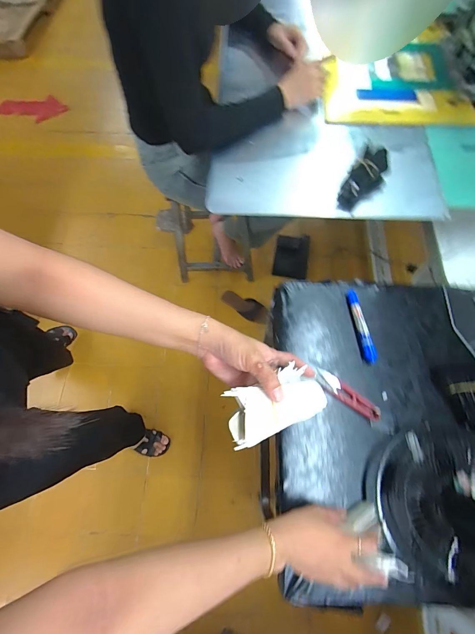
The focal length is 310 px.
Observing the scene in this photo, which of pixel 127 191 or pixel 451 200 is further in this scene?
pixel 127 191

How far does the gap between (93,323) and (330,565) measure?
0.413 metres

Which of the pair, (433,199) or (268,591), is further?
(268,591)

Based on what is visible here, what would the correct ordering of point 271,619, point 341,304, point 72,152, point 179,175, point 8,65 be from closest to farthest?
point 341,304
point 179,175
point 271,619
point 72,152
point 8,65

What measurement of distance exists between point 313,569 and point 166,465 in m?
0.905

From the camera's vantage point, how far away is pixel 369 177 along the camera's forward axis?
623 millimetres

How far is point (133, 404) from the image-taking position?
1.261 meters

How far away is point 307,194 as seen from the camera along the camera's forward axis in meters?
0.766

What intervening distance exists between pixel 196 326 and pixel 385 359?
377mm

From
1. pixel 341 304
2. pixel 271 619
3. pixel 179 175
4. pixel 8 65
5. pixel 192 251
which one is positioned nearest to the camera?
pixel 341 304

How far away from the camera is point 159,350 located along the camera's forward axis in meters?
1.318

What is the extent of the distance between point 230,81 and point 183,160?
331 mm

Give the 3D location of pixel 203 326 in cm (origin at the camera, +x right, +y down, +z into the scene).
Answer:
(-4.1, 1.2, 36.5)

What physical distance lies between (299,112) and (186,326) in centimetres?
62.3

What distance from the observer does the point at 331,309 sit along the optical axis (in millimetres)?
587

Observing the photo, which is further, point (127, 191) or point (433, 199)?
point (127, 191)

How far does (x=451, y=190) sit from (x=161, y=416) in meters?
1.167

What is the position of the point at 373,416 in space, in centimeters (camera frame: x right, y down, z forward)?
(22.6, 16.5, 51.4)

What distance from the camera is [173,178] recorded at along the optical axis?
890 mm

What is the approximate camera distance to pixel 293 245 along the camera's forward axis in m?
1.492

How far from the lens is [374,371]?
553 millimetres

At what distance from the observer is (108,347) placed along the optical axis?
1305mm

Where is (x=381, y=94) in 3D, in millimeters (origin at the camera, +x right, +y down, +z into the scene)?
(332, -511, 709)
